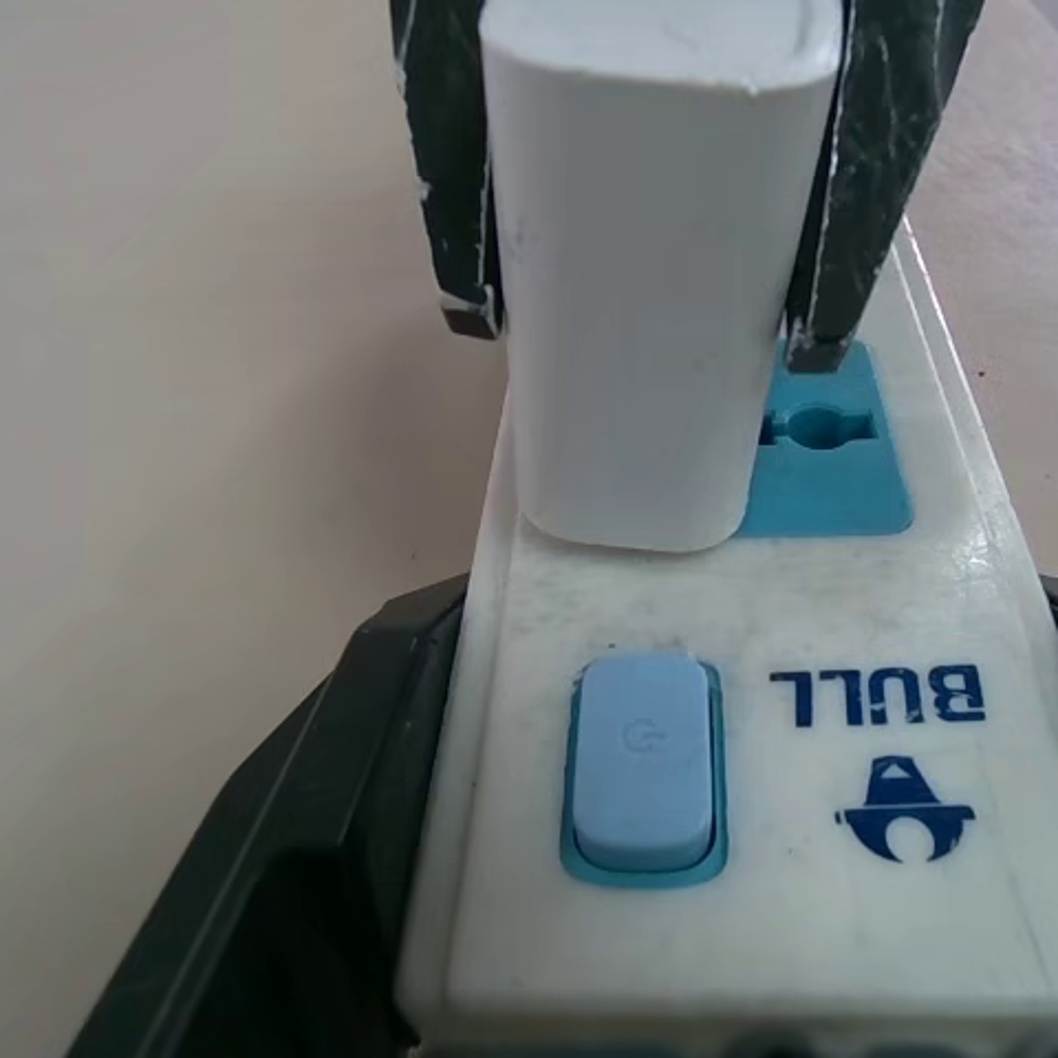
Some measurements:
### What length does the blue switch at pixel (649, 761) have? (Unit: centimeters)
1.9 cm.

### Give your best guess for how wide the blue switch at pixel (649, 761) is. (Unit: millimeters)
12 mm.

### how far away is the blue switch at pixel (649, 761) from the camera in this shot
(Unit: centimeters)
7.3 cm.

